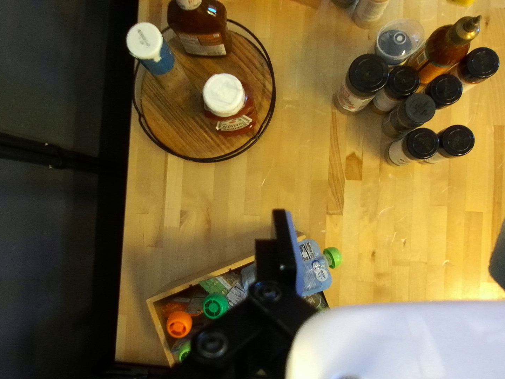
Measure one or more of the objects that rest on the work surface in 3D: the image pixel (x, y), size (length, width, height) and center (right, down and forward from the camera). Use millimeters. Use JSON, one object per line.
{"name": "spice jar with black lid", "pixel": [368, 74], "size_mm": [62, 51, 128], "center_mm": [160, -151, 577]}
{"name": "spice jar with black lid", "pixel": [417, 109], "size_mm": [43, 43, 114], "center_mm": [234, -109, 578]}
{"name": "spice jar with black lid", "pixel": [419, 144], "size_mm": [47, 43, 110], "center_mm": [238, -61, 577]}

